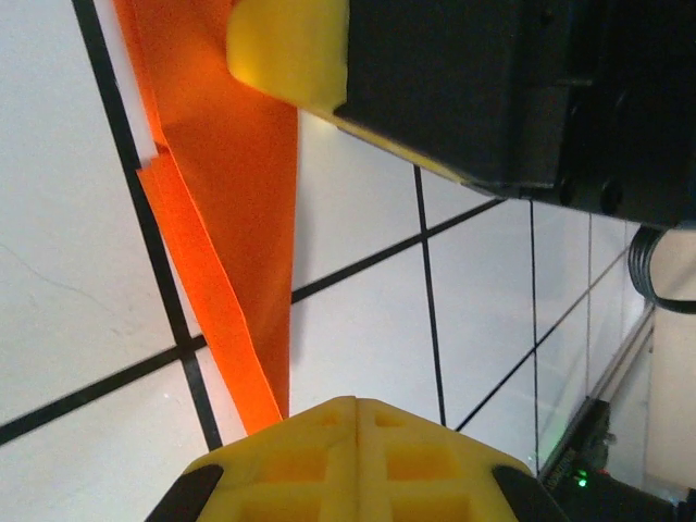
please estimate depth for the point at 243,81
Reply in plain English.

As far as I can tell, the point at 243,81 is 9.9 cm from the camera.

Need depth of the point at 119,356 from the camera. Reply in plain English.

The camera's distance to the point at 119,356 comes out to 9.5 cm.

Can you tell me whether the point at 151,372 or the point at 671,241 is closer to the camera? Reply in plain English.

Between the point at 671,241 and the point at 151,372, the nearer to the camera turns out to be the point at 151,372.

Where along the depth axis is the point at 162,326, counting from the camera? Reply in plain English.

The camera is separated from the point at 162,326 by 10.1 cm.

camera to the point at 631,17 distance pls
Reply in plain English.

The estimated depth of the point at 631,17 from the camera is 7.6 cm.

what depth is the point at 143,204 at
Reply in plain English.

The camera's distance to the point at 143,204 comes out to 9.5 cm.

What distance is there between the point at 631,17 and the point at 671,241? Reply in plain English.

The point at 631,17 and the point at 671,241 are 52.3 cm apart.

